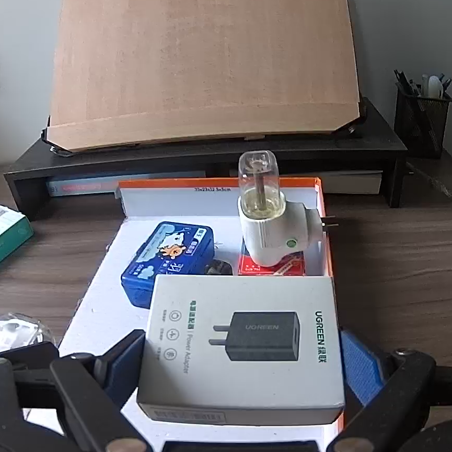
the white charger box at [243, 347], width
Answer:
Roughly 0.067 meters
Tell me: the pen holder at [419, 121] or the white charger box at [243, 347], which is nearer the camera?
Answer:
The white charger box
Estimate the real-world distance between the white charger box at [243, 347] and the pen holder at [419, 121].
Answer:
Roughly 0.514 meters
